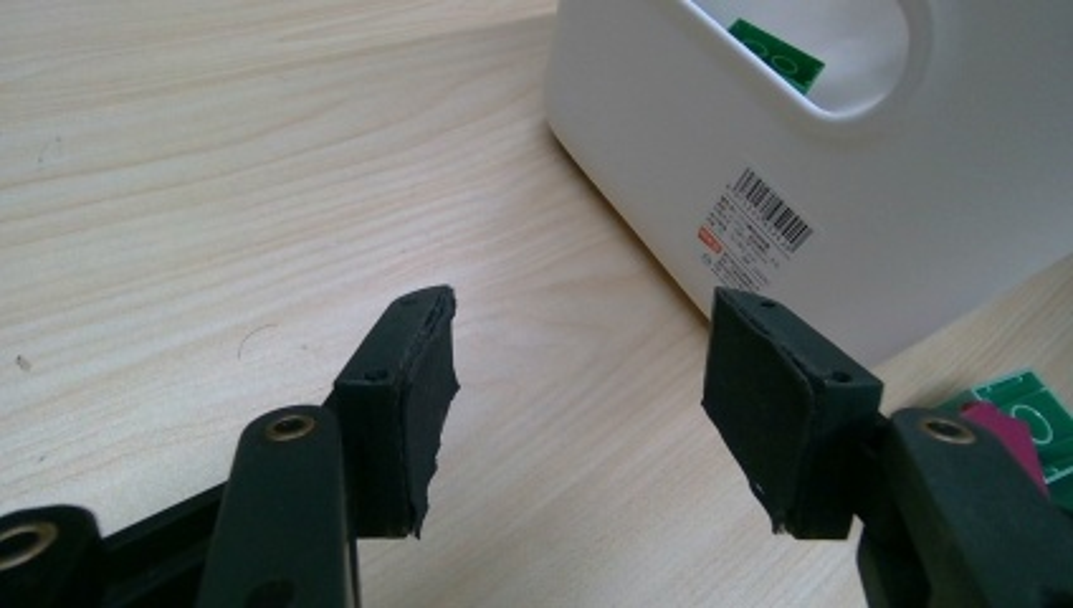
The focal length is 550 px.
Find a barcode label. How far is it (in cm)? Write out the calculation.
Pixel: (780, 219)
Edges: (738, 177), (803, 241)
Apparent size = √((803 − 738)² + (241 − 177)²) = 91 px
Real size ≈ 2.4 cm
Depth = focal length × real size / apparent size = 550 × 2.4 / 91 = 14.5 cm
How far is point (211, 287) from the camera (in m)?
0.17
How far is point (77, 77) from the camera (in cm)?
20.2
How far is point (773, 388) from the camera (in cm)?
8.0
